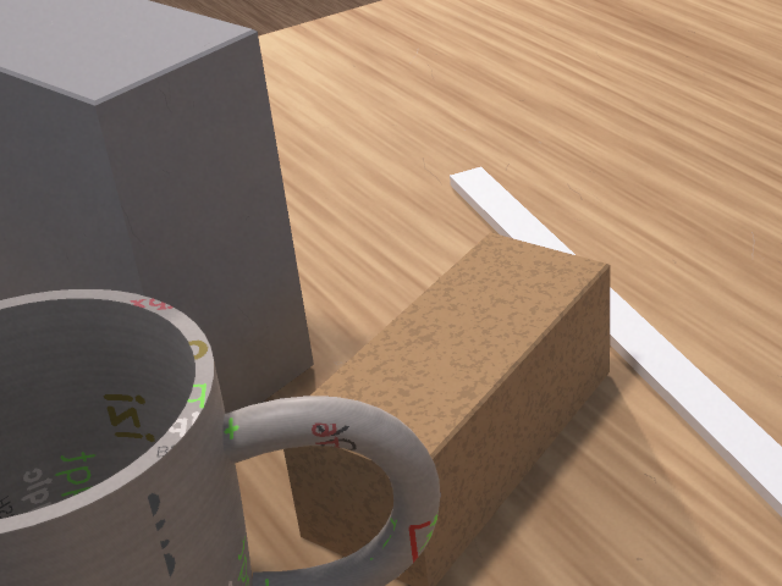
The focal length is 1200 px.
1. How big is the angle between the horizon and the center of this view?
34 deg
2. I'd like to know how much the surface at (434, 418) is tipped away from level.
0 deg
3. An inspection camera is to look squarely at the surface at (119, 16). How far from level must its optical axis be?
90 deg
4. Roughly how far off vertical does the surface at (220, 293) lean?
0 deg
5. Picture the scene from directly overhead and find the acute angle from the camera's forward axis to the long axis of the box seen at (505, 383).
39 deg
